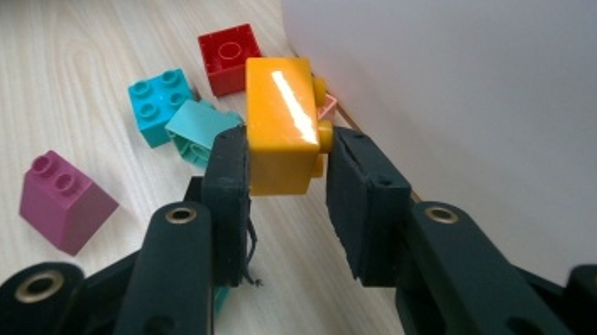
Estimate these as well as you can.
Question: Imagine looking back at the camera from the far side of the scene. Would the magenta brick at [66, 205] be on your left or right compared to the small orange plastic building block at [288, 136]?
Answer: Right

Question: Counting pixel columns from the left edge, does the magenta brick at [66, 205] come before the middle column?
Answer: Yes

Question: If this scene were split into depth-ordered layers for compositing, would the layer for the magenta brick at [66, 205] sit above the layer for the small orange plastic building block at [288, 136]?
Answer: No

